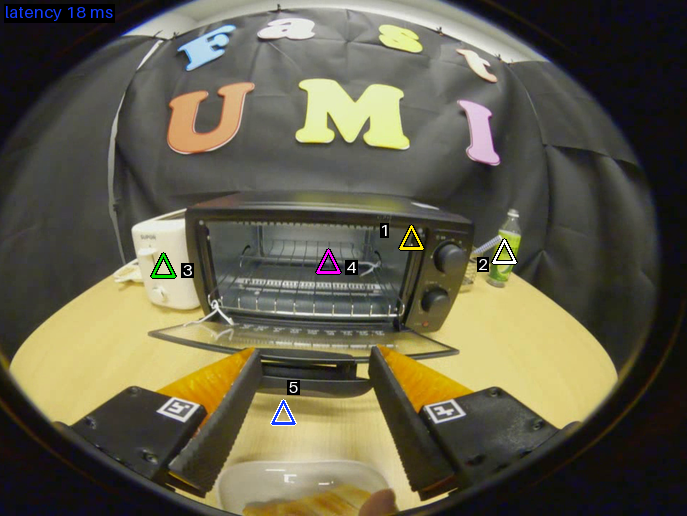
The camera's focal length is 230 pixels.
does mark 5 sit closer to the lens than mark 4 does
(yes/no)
Yes
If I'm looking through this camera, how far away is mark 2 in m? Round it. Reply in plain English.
In this image, the depth of mark 2 is roughly 0.45 metres.
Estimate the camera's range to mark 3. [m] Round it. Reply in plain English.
Relative to the camera, mark 3 sits at a depth of 0.26 metres.
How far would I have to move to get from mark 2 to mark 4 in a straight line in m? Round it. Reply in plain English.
The distance separating mark 2 and mark 4 is roughly 0.41 metres.
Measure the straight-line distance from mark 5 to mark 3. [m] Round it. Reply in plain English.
Between mark 5 and mark 3, the distance is 0.27 metres.
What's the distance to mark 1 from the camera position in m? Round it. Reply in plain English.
The depth of mark 1 is 0.26 metres.
